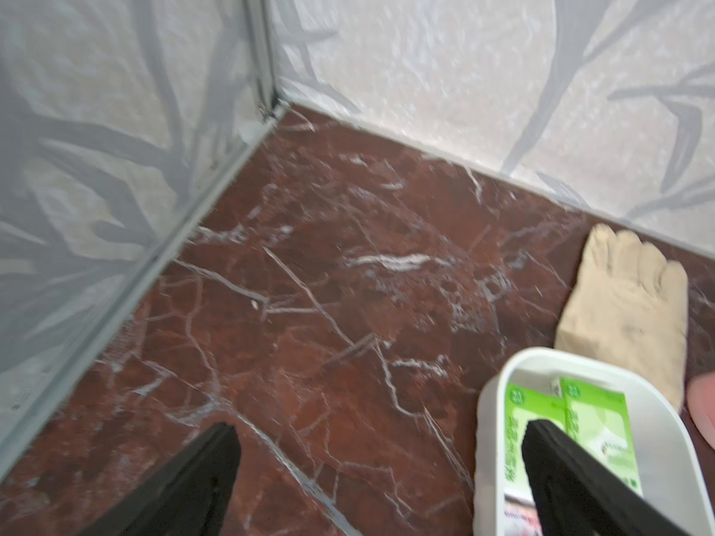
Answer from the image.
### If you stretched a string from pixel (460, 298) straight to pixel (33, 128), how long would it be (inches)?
15.4 inches

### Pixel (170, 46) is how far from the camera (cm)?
32.0 centimeters

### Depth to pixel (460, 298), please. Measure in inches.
13.1 inches

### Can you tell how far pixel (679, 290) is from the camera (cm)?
35.6 centimeters

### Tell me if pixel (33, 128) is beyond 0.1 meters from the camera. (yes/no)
yes

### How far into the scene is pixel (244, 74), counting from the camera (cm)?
43.7 centimeters

